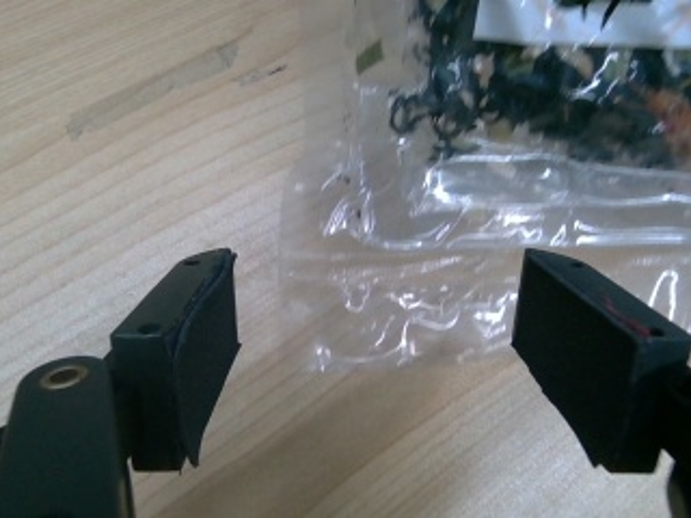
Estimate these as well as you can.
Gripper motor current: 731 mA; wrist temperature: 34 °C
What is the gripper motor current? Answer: The gripper motor current is 731 mA.
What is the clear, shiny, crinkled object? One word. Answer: Bag
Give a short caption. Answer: Gripper above a clear plastic bag
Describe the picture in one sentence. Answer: A clear plastic bag of dark, dried-looking bits lies on a light wooden surface, with two black gripper fingers in front of it.
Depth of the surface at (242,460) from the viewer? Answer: I'd estimate 11.5 centimeters.
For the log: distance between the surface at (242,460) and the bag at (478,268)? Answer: It's about 8.4 centimeters.
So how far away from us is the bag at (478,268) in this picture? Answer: Somewhere near 14.0 centimeters.
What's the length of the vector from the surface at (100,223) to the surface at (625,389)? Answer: Somewhere around 13.4 centimeters.
